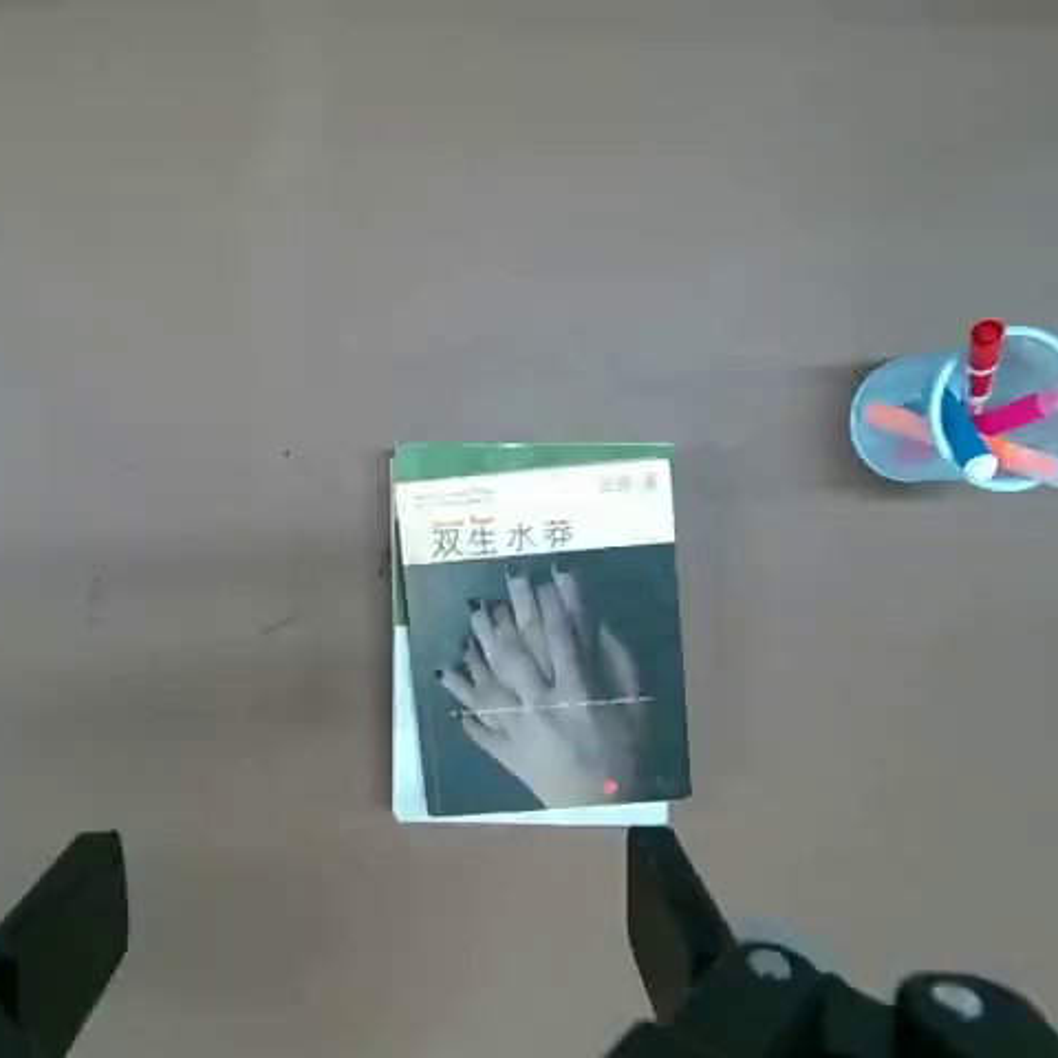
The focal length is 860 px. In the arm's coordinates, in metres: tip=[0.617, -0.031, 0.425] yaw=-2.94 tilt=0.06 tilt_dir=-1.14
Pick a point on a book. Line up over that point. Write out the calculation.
Book: pixel (556, 662)
Spot straight below the gripper: (427, 589)
Gap right in the image ≈ 0.078 m
Gap up in the image ≈ -0.046 m
Image right, in the arm's axes = (cos(yaw), sin(yaw)) = (cos(-2.94), sin(-2.94)) = (-0.980, -0.200)
Image up, in the arm's axes = (-sin(yaw), cos(yaw)) = (0.200, -0.980)
Move = gap right × image right + gap up × image up = 0.078 × (-0.980, -0.200) + (-0.046) × (0.200, -0.980) = (-0.086, 0.029) m
New position = tip + move = (0.617, -0.031) + (-0.086, 0.029) = (0.531, -0.002) m
Distance to move = √((-0.086)² + 0.029²) = 0.091 m
Lined up before the move (within 0.02 m)? 0.091 ≥ 0.02, so no
